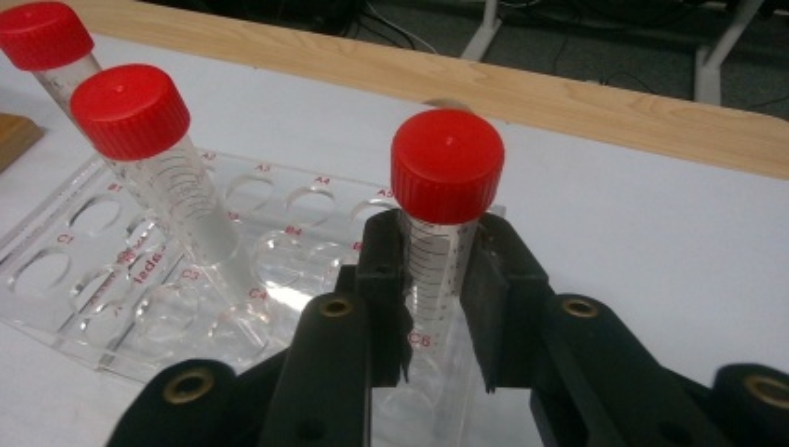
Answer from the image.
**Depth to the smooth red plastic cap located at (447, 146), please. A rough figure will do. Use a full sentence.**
The smooth red plastic cap located at (447, 146) sits 0.06 m from the camera.

